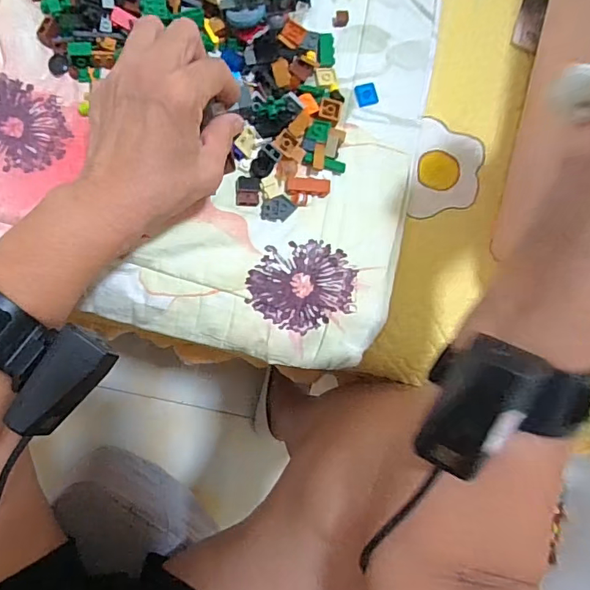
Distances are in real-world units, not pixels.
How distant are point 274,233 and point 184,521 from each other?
421mm

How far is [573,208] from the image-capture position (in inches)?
9.69

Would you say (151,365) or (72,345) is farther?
(151,365)

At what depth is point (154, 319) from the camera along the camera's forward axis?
1.138 feet

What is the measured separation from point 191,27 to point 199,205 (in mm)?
111

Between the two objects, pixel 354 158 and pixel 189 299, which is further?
pixel 354 158

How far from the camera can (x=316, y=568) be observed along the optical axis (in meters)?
0.354

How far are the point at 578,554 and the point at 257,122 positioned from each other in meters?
0.904

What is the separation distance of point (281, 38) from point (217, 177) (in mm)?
136

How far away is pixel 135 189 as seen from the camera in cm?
26.9

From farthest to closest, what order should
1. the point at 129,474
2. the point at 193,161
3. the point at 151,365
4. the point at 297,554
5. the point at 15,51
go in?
the point at 151,365
the point at 129,474
the point at 297,554
the point at 15,51
the point at 193,161

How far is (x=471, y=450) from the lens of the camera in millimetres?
241

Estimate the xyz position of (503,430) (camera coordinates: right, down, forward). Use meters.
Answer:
(0.091, 0.064, 0.236)

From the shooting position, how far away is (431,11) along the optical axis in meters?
0.419

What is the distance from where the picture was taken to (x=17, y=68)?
12.51 inches

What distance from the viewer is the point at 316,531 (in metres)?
0.364

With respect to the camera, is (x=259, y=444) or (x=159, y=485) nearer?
(x=159, y=485)

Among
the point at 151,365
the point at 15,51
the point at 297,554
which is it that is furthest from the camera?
the point at 151,365

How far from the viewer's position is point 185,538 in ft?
1.711

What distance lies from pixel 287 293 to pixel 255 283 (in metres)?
0.025

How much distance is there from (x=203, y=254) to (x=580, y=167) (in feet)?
0.712

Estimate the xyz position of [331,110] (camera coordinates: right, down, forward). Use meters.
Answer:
(0.020, -0.136, 0.378)

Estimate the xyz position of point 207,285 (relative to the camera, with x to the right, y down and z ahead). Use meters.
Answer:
(-0.069, -0.006, 0.346)
